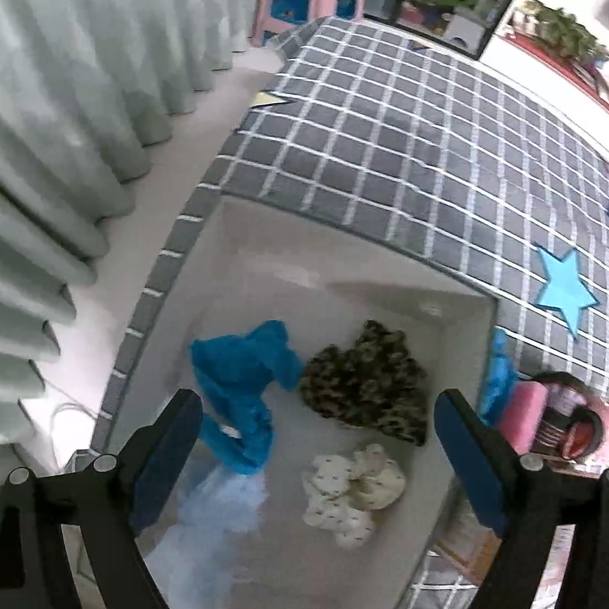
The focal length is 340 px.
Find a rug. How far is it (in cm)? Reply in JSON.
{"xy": [435, 150], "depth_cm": 35.0}
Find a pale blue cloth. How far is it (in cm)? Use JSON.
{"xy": [211, 533], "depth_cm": 18.0}
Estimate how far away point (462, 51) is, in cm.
118.2
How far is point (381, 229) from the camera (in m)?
0.31
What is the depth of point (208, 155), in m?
0.93
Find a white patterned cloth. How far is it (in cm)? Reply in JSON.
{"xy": [353, 489], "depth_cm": 21.9}
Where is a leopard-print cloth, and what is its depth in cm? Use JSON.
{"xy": [364, 380], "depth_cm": 23.8}
